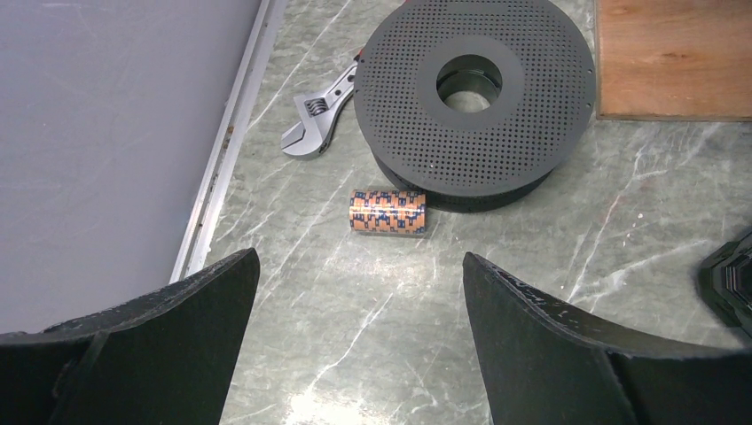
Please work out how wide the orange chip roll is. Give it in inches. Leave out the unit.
1.5
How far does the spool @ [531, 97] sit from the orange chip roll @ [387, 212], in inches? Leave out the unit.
6.0
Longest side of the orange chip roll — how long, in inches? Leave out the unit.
2.7
